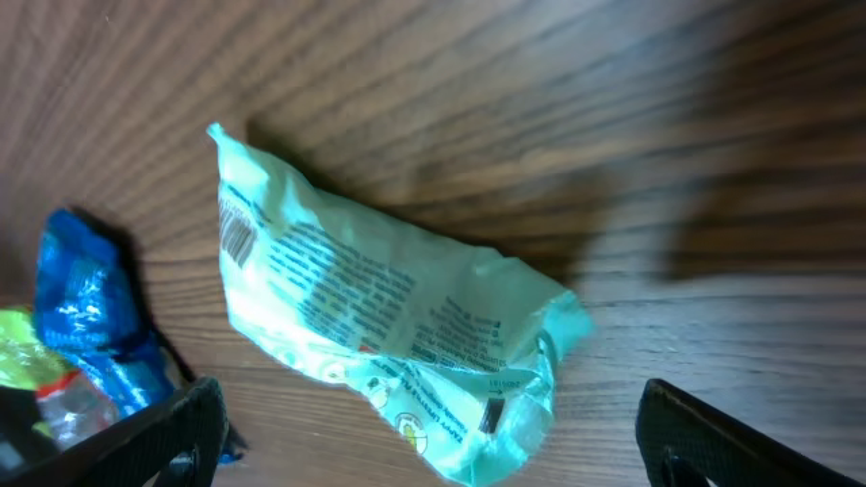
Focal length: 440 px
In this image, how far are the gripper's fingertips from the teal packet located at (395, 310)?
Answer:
1.1 inches.
